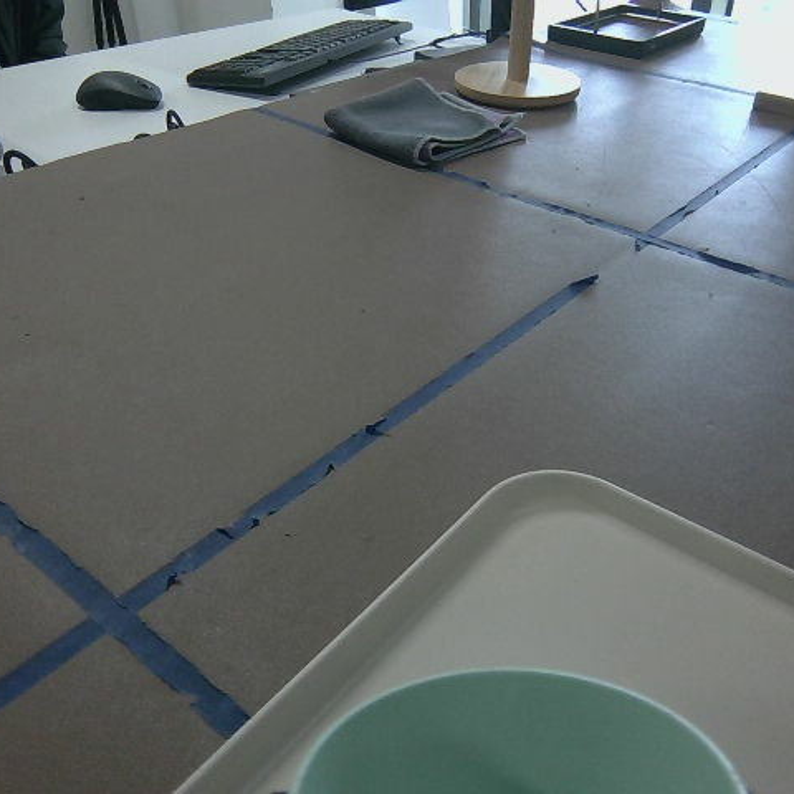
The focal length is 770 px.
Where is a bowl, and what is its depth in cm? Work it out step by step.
Position in the image: (482, 731)
Edges: (328, 731), (700, 731)
Span in pixels = 700 - 328 = 372 px
Physical span ~ 8.1 cm
Distance from the camera = focal length * physical span / span in pixels = 770 * 8.1 / 372 = 16.8 cm
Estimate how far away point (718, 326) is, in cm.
41.8
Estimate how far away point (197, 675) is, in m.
0.237
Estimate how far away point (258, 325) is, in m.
0.402
